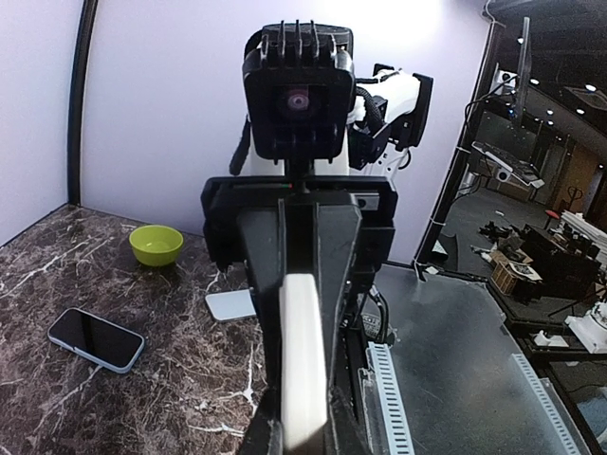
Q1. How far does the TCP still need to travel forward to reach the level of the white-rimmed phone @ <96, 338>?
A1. 23.7 centimeters

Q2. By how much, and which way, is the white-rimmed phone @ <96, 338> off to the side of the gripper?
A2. Left: 30.1 centimeters

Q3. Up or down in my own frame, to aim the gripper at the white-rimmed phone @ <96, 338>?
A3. Down

